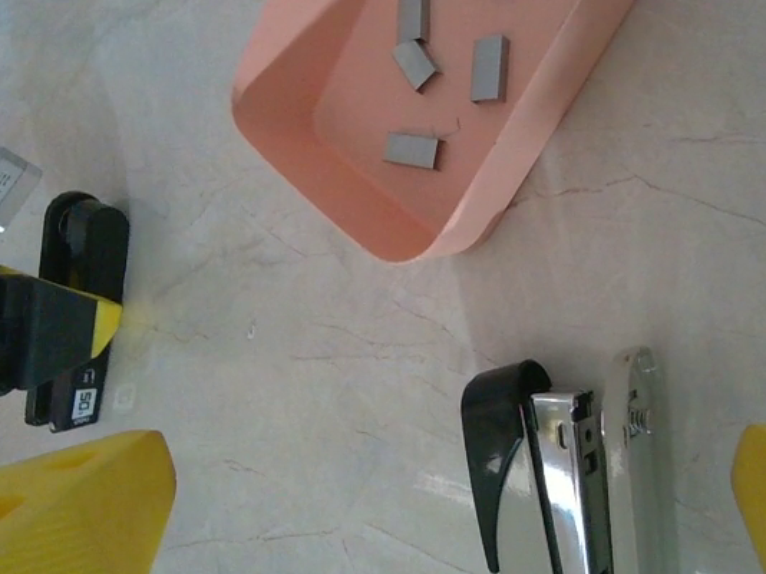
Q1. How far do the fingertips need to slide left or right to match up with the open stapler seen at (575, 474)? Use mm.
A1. In the left-right direction, the open stapler seen at (575, 474) is displaced from the claw by 39 millimeters to the right.

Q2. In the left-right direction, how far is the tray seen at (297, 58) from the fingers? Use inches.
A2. Centering the tool tip on the tray seen at (297, 58) calls for a sideways translation of 2.6 inches to the left.

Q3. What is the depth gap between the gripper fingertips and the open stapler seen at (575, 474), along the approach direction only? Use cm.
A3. Ignoring sideways offset, the open stapler seen at (575, 474) is ahead of the fingertips along the approach axis by 5.5 centimeters.

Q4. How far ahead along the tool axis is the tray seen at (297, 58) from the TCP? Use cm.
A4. Moving straight along its axis, the tool tip reaches the level of the tray seen at (297, 58) after 19.7 centimeters.

